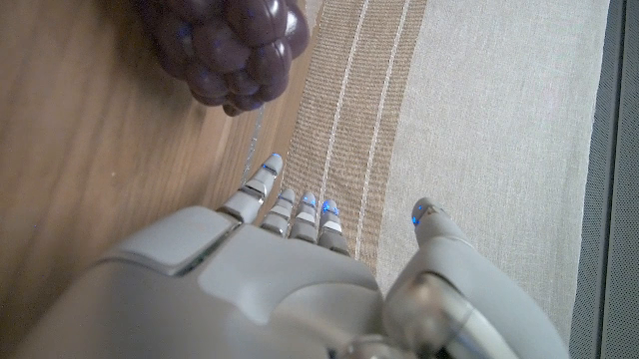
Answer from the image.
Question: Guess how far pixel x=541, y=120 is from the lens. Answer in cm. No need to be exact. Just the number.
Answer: 60

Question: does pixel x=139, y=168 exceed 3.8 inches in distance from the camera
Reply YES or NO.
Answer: YES

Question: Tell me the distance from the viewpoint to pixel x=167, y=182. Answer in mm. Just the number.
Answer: 150

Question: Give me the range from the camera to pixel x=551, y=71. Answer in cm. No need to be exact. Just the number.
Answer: 62

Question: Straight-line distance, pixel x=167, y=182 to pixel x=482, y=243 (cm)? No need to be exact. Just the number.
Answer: 67

